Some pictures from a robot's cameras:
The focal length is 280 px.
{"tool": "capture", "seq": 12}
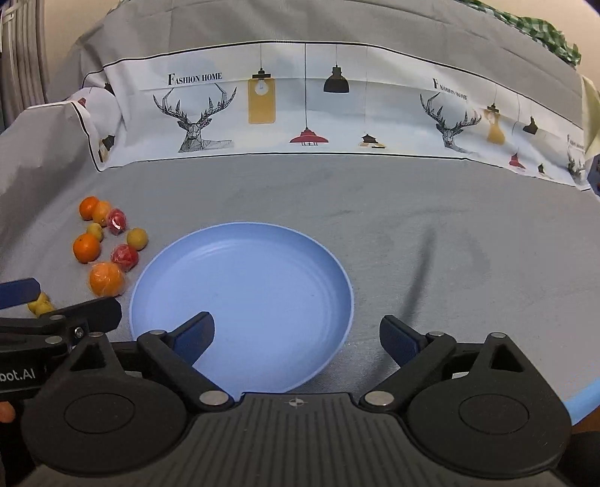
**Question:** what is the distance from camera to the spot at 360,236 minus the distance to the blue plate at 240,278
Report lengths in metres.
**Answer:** 0.064

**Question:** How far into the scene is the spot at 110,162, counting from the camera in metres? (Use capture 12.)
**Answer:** 0.499

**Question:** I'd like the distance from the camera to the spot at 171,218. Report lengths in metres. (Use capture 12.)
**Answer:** 0.357

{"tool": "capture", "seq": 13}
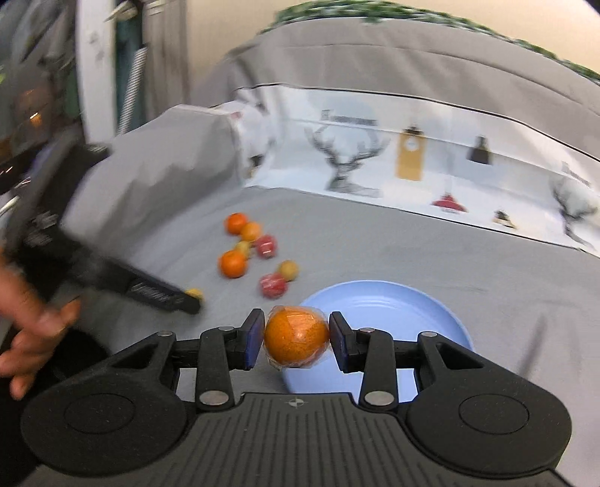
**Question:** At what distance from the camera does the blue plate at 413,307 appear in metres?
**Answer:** 0.312

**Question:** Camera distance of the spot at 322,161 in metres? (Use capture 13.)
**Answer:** 0.655

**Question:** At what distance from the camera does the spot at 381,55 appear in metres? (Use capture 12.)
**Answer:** 0.503

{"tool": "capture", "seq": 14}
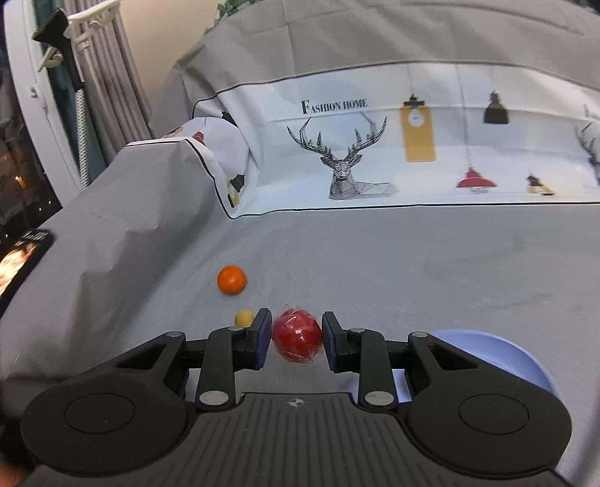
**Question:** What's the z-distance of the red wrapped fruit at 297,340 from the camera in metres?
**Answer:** 0.130

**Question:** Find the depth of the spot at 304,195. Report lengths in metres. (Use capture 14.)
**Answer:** 0.517

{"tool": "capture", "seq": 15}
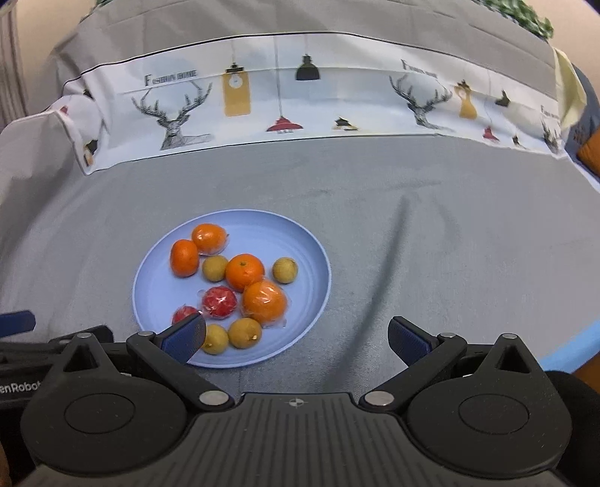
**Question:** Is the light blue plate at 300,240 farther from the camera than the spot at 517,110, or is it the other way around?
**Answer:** spot at 517,110

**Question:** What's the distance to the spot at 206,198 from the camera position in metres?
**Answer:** 0.399

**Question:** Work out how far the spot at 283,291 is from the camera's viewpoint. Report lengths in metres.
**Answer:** 0.250

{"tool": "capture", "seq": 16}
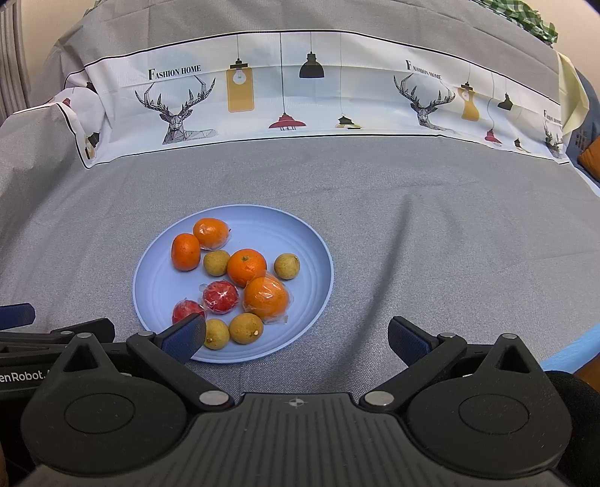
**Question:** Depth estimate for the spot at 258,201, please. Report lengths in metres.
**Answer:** 0.382

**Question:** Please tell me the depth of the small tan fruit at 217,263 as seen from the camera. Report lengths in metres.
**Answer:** 0.272

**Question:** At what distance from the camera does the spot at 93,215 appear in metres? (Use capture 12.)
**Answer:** 0.327

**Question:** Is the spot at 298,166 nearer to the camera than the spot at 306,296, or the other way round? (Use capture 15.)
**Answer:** spot at 306,296

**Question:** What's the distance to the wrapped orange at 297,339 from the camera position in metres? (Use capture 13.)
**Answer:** 0.131

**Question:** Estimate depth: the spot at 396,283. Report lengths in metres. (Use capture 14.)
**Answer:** 0.314

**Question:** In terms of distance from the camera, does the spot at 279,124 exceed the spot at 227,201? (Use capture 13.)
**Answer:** Yes.

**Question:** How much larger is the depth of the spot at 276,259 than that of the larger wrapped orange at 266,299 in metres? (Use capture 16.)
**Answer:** 0.052

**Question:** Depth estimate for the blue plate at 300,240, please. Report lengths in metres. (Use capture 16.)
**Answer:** 0.310

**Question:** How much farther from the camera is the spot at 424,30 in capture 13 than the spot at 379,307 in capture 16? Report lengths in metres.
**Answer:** 0.202

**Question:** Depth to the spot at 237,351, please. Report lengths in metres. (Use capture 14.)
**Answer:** 0.094

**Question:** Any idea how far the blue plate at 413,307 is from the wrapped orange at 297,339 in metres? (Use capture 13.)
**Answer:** 0.229

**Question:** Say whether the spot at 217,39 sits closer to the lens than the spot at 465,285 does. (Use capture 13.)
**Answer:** No.

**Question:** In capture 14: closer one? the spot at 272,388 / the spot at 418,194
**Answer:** spot at 272,388

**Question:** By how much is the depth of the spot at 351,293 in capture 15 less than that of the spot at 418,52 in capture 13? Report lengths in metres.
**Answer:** 0.211

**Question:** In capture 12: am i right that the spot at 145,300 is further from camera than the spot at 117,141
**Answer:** No.

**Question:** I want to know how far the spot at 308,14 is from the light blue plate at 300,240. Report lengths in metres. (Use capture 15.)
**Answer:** 0.560

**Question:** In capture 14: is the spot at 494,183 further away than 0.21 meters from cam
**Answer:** Yes.

